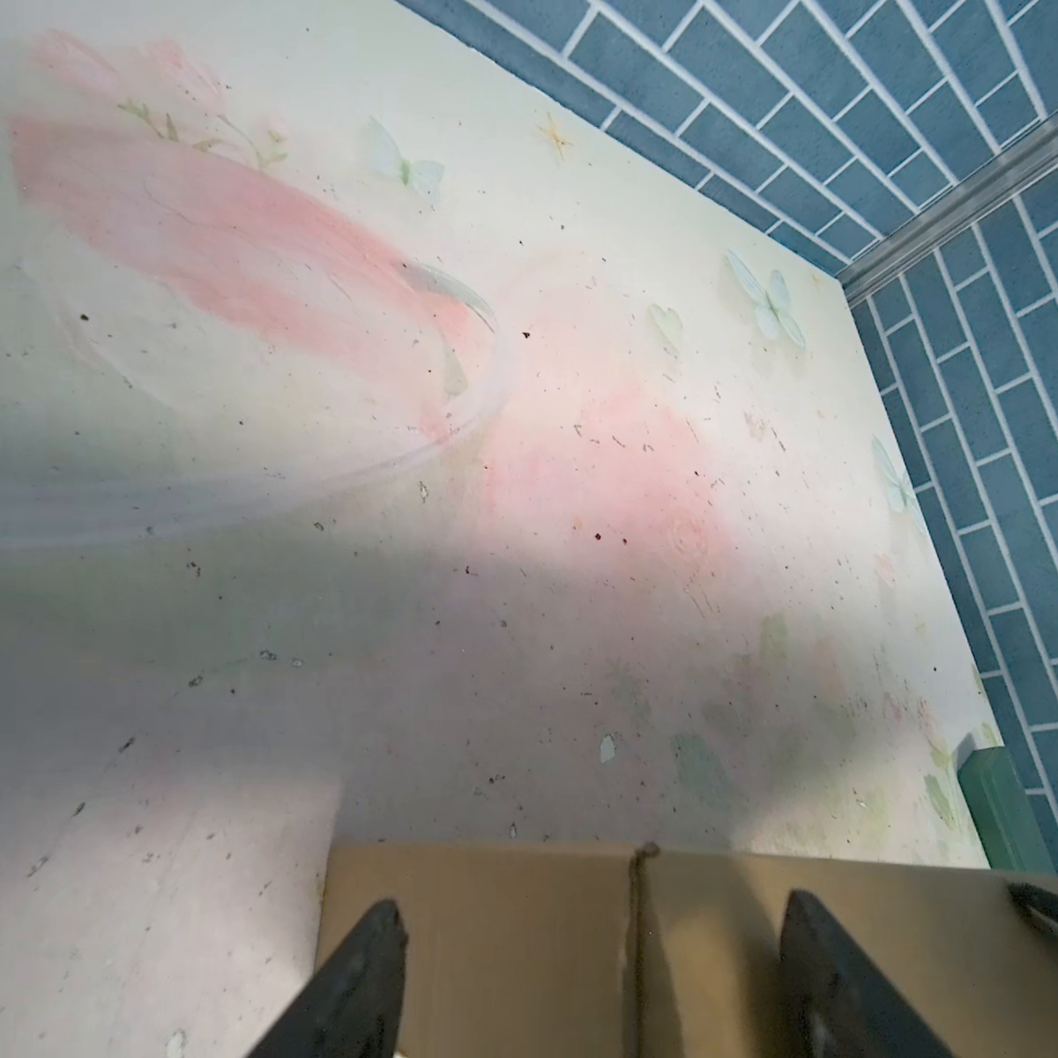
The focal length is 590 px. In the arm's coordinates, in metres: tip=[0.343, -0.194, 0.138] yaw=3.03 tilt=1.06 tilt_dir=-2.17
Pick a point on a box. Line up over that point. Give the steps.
Box: at (577, 949)
Spot straight below the gripper: (581, 922)
Error right in the image ≈ 0.003 m
Error up in the image ≈ -0.004 m
Image right, in the arm's axes = (cos(yaw), sin(yaw)) = (cos(3.03), sin(3.03)) = (-0.994, 0.111)
Image up, in the arm's axes = (-sin(yaw), cos(yaw)) = (-0.111, -0.994)
Move = error right * image right + error up * image up = 0.003 * (-0.994, 0.111) + (-0.004) * (-0.111, -0.994) = (-0.003, 0.004) m
Goal = tip + move = (0.343, -0.194) + (-0.003, 0.004) = (0.340, -0.190) m
Distance to move = sqrt((-0.003)^2 + 0.004^2) = 0.005 m
Lined up before the move (within 0.02 m)? 0.005 < 0.02, so yes
